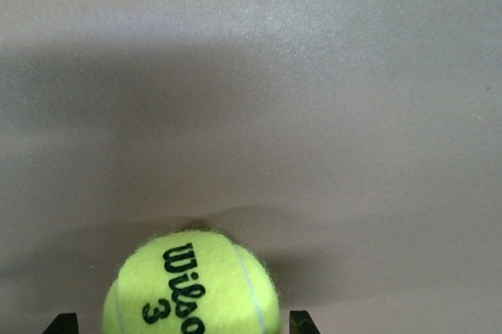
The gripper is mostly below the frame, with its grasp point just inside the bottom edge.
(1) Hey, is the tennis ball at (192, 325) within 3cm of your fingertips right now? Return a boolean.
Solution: false
